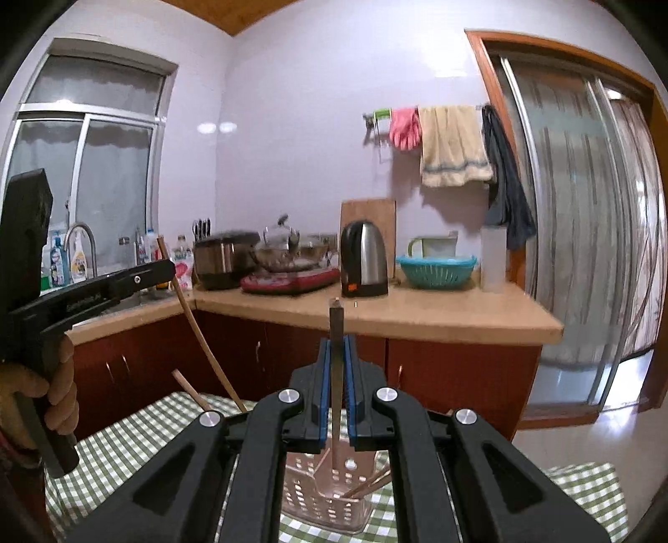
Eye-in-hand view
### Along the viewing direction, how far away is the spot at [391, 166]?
102.9cm

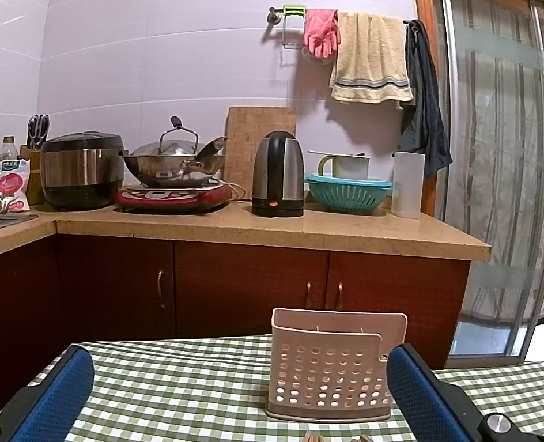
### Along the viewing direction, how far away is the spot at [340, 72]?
118.9cm

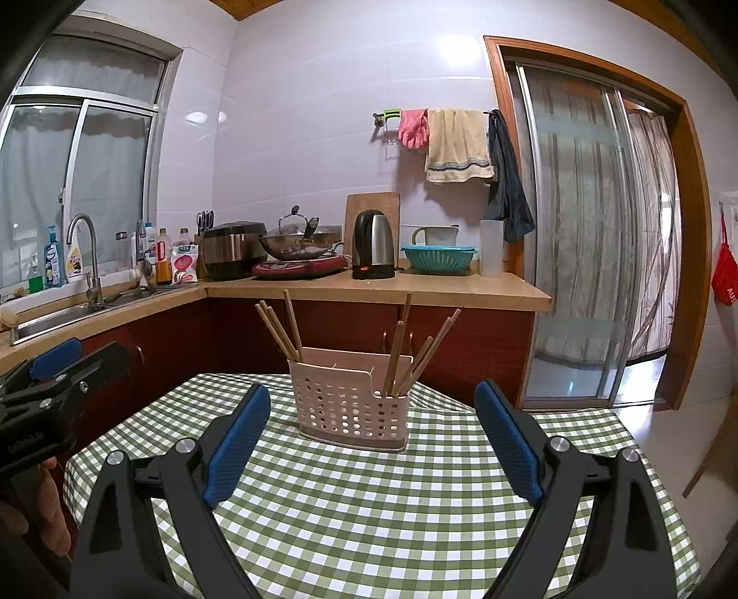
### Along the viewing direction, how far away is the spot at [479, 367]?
73.1cm

